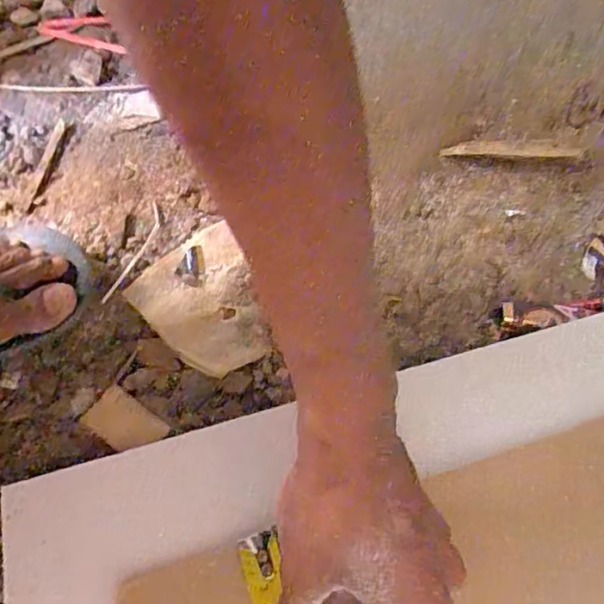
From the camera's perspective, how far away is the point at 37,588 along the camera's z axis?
0.319m

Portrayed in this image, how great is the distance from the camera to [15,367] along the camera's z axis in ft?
1.298

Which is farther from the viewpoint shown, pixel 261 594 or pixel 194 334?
pixel 194 334

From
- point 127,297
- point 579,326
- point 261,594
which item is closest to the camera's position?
point 261,594

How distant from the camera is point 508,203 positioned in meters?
0.471

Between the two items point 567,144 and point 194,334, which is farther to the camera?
point 567,144

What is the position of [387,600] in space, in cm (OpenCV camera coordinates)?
(3.5, 12.2, 22.8)

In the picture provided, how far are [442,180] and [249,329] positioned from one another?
0.687 feet

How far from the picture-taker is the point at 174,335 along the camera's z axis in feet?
1.373

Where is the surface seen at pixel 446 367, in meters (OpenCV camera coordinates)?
(0.096, 0.044, 0.371)

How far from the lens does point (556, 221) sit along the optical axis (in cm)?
46.2

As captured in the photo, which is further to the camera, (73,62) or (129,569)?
(73,62)

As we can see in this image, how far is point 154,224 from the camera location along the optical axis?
1.560 feet

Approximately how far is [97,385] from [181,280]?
3.90 inches

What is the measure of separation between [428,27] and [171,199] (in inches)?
17.99

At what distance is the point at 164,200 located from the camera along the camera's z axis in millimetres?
486

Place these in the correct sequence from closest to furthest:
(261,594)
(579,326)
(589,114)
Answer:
(261,594) → (579,326) → (589,114)

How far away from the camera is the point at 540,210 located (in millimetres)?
469

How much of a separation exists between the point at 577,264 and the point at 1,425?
0.439 meters

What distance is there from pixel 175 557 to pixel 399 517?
0.154m

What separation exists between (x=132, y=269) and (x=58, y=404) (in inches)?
4.62

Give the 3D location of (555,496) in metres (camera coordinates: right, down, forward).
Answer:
(0.144, 0.110, 0.318)

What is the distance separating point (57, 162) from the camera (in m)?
0.525
